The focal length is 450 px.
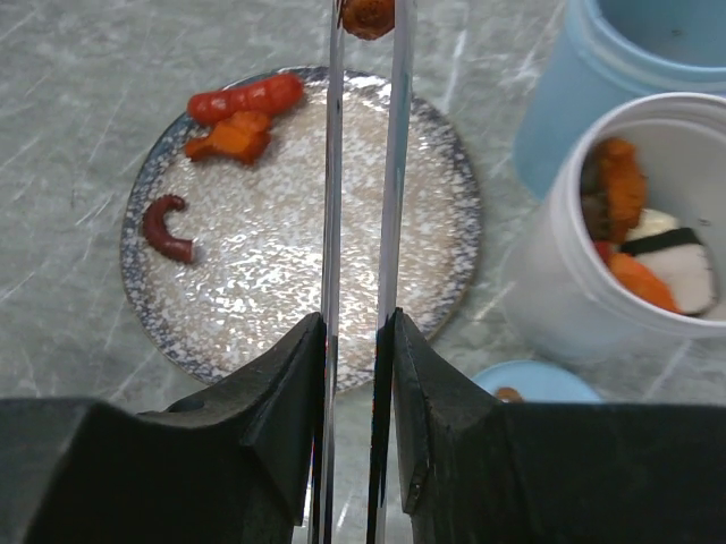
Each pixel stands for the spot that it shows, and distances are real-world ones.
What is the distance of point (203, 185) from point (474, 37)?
0.270m

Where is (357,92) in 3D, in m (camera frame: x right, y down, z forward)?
(-0.011, -0.148, 0.372)

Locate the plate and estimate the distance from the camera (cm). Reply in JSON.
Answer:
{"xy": [284, 283], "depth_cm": 33.4}

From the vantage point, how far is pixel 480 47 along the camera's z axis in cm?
39.3

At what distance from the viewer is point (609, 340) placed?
23.3 centimetres

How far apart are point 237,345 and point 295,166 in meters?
0.149

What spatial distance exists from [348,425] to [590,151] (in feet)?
0.748

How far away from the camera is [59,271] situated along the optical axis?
1.182ft

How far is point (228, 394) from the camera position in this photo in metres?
0.081

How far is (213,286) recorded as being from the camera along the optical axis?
337 millimetres

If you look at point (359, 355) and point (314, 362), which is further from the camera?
point (359, 355)

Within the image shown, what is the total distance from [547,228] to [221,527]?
19.0 cm

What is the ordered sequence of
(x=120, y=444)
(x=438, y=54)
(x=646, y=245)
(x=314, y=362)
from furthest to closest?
(x=438, y=54) → (x=646, y=245) → (x=314, y=362) → (x=120, y=444)

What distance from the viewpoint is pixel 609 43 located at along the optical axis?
20.6cm

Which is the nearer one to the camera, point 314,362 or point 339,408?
point 314,362

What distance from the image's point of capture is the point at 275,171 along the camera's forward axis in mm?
362

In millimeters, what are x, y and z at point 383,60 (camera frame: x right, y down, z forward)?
(11, -187, 396)

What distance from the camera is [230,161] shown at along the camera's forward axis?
0.367 meters
